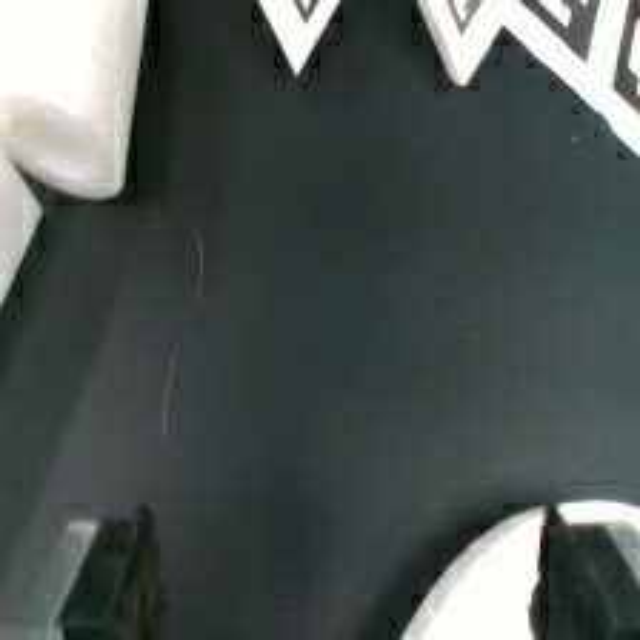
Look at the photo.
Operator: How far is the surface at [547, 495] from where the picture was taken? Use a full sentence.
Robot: From the viewpoint of this photo, the surface at [547, 495] is 17.7 cm away.
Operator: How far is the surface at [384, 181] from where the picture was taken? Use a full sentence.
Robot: From the viewpoint of this photo, the surface at [384, 181] is 18.7 cm away.
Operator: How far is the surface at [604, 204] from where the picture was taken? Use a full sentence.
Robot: From the viewpoint of this photo, the surface at [604, 204] is 20.0 cm away.
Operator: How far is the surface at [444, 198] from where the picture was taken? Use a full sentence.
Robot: From the viewpoint of this photo, the surface at [444, 198] is 18.9 cm away.
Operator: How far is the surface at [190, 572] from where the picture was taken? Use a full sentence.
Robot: From the viewpoint of this photo, the surface at [190, 572] is 15.4 cm away.
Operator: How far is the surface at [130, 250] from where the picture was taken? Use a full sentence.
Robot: From the viewpoint of this photo, the surface at [130, 250] is 16.8 cm away.
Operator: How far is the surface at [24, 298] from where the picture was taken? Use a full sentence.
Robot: The z-distance from the camera to the surface at [24, 298] is 16.0 cm.
